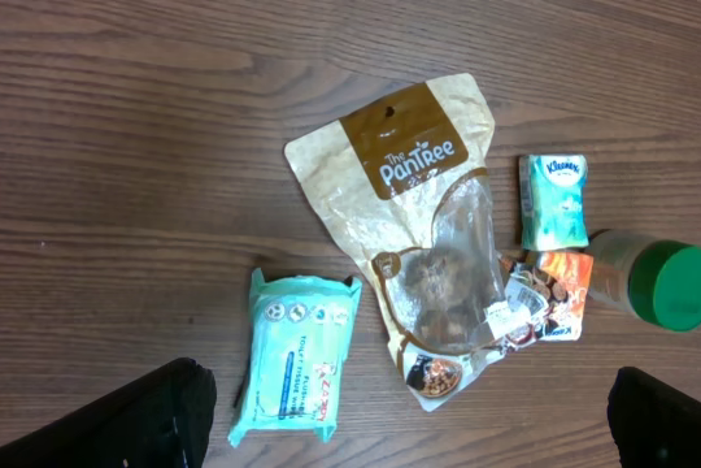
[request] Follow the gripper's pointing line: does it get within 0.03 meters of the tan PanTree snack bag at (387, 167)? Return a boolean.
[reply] True
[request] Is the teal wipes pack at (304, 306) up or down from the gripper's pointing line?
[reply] Down
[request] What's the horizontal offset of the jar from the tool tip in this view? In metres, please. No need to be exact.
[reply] Right by 0.18 meters
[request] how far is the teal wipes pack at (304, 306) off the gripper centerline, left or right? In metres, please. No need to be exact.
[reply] Left by 0.07 meters
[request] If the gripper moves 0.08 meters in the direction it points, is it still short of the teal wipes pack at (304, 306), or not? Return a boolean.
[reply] True
